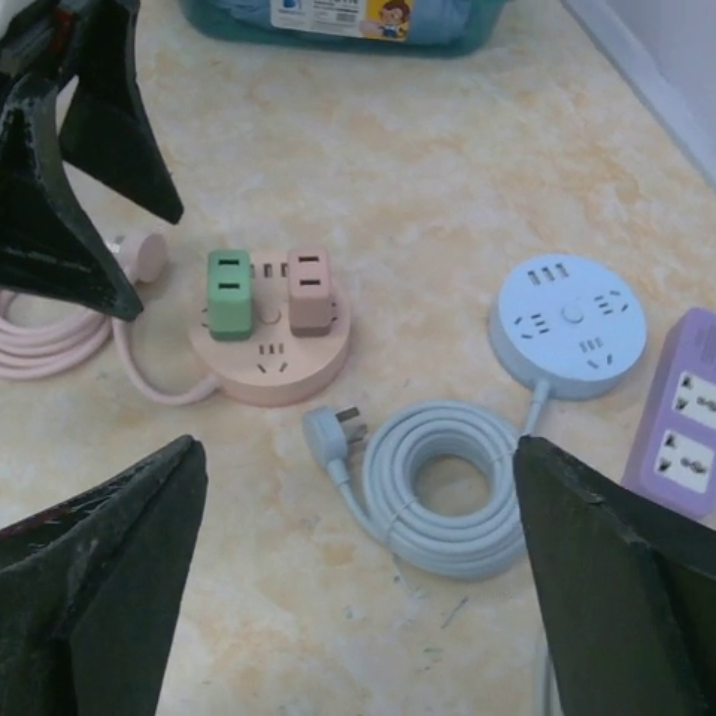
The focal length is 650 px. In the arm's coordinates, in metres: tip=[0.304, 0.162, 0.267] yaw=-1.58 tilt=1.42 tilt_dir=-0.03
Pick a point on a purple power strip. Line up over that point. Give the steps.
Purple power strip: at (676, 461)
Where the gripper would land: (316, 631)
Gap right in the picture ≈ 0.222 m
Gap up in the picture ≈ 0.097 m
Picture right, in the arm's axes = (cos(yaw), sin(yaw)) = (cos(-1.58), sin(-1.58)) = (-0.009, -1.000)
Picture up, in the arm's axes = (-sin(yaw), cos(yaw)) = (1.000, -0.009)
Move = gap right × picture right + gap up × picture up = 0.222 × (-0.009, -1.000) + 0.097 × (1.000, -0.009) = (0.095, -0.223) m
Target = tip + move = (0.304, 0.162) + (0.095, -0.223) = (0.399, -0.061) m
Distance to move = √(0.095² + (-0.223)²) = 0.242 m
Lined up before moving (within 0.02 m)? 0.242 ≥ 0.02, so no
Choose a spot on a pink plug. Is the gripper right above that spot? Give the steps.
Pink plug: at (308, 260)
Where the gripper would land: (316, 631)
Gap right in the picture ≈ -0.018 m
Gap up in the picture ≈ 0.206 m
Picture right, in the arm's axes = (cos(yaw), sin(yaw)) = (cos(-1.58), sin(-1.58)) = (-0.009, -1.000)
Picture up, in the arm's axes = (-sin(yaw), cos(yaw)) = (1.000, -0.009)
Move = gap right × picture right + gap up × picture up = -0.018 × (-0.009, -1.000) + 0.206 × (1.000, -0.009) = (0.206, 0.016) m
Target = tip + move = (0.304, 0.162) + (0.206, 0.016) = (0.510, 0.178) m
Distance to move = √(0.206² + 0.016²) = 0.207 m
Lined up (within 0.02 m)? 0.207 ≥ 0.02, so no
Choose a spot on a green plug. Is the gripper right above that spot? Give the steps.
Green plug: at (228, 279)
Where the gripper would land: (316, 631)
Gap right in the picture ≈ -0.065 m
Gap up in the picture ≈ 0.184 m
Picture right, in the arm's axes = (cos(yaw), sin(yaw)) = (cos(-1.58), sin(-1.58)) = (-0.009, -1.000)
Picture up, in the arm's axes = (-sin(yaw), cos(yaw)) = (1.000, -0.009)
Move = gap right × picture right + gap up × picture up = -0.065 × (-0.009, -1.000) + 0.184 × (1.000, -0.009) = (0.185, 0.063) m
Target = tip + move = (0.304, 0.162) + (0.185, 0.063) = (0.489, 0.225) m
Distance to move = √(0.185² + 0.063²) = 0.195 m
Lined up (within 0.02 m)? 0.195 ≥ 0.02, so no
